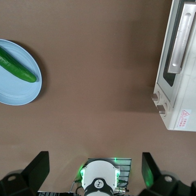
### How big is the depth gap between the point at (x=122, y=115) and the point at (x=187, y=190)?
51.8 cm

### Roughly how far is the plate at (x=0, y=92) from the point at (x=58, y=87) in the actual scene?
20.7 cm

### Need depth of the plate at (x=0, y=92) from the camera.
57.8 cm

### I want to know how far the point at (x=110, y=135) is from the camera.
65.6 cm

### What's the straight distance from the point at (x=149, y=62) over to the point at (x=171, y=170)?
55.3 cm

### depth of the point at (x=149, y=62)
50.9 cm

